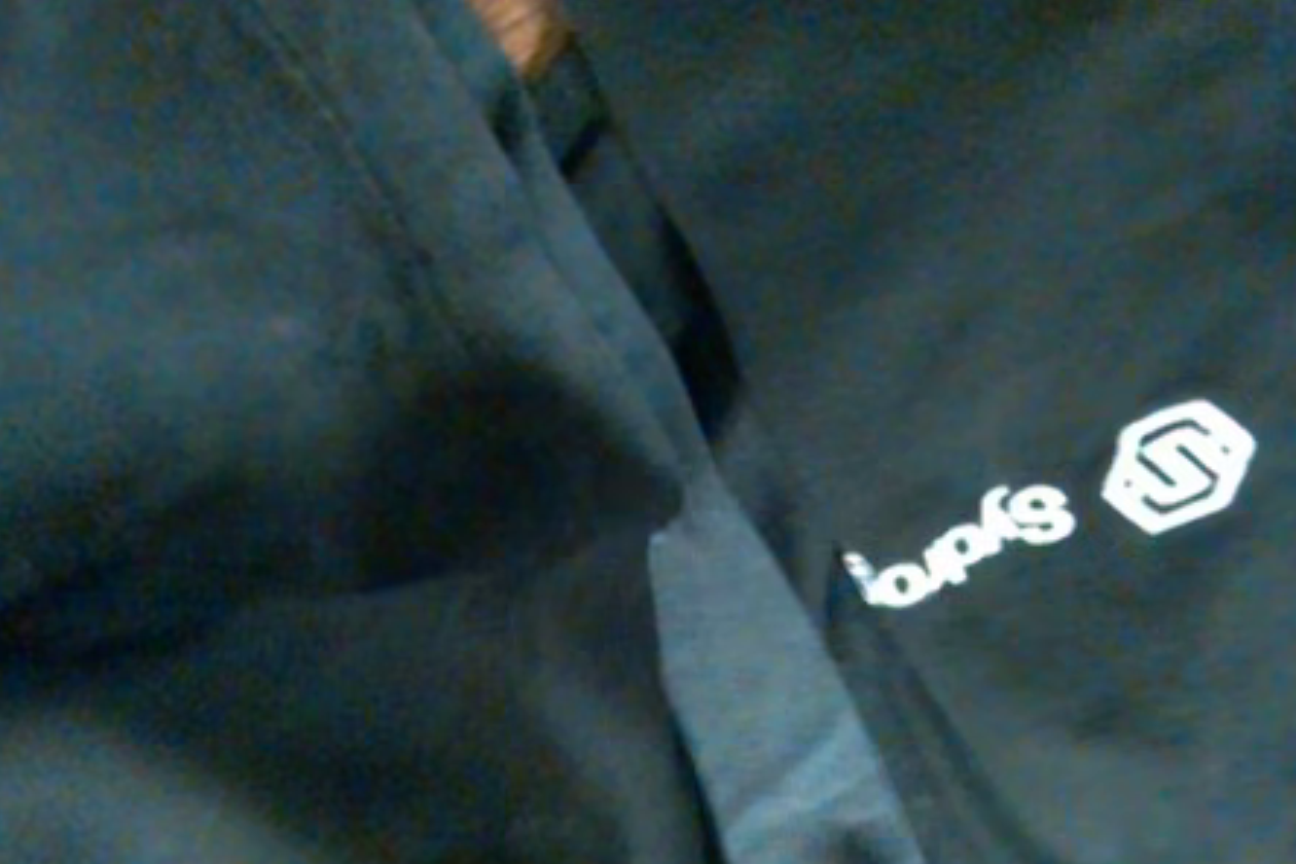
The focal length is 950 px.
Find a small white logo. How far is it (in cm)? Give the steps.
Pixel: (1189, 448)
Endpoints: (1105, 491), (1253, 438)
Apparent size = sqrt((1253 - 1105)^2 + (491 - 438)^2) = 157 px
True size: about 2.6 cm
Depth = focal length * true size / apparent size = 950 * 2.6 / 157 = 15.7 cm
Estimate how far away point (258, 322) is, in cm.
17.3
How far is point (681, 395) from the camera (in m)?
0.167
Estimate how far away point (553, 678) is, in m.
0.179
